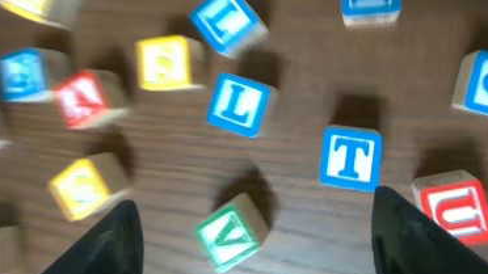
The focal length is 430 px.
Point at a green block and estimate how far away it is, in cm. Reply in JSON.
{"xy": [230, 243], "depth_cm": 23.9}
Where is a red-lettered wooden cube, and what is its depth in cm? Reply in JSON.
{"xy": [89, 93], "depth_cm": 26.7}
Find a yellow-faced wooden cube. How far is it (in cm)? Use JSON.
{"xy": [168, 54], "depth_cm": 25.5}
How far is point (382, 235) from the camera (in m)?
0.089
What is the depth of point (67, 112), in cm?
27.1
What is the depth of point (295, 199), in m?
0.261
